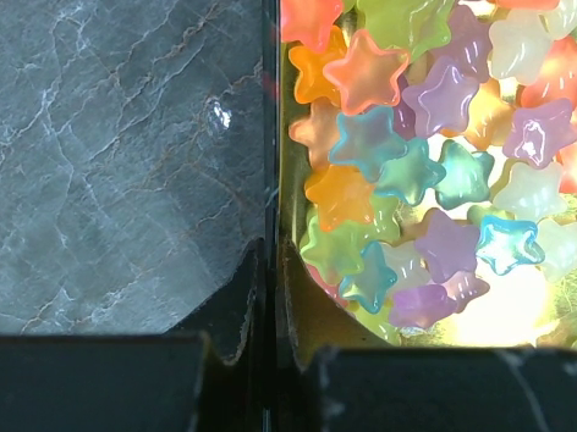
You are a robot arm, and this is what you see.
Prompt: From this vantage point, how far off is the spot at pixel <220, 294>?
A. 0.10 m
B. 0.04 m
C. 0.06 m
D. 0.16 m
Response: A. 0.10 m

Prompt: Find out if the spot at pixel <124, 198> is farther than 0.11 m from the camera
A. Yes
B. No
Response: A. Yes

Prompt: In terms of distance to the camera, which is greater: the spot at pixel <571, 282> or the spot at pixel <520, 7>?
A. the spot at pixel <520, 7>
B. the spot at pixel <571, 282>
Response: B. the spot at pixel <571, 282>

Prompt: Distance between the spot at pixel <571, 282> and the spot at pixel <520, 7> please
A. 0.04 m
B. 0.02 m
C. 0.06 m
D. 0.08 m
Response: D. 0.08 m

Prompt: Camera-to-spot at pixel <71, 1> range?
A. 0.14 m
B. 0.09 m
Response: A. 0.14 m

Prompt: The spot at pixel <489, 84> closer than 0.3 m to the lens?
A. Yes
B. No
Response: A. Yes

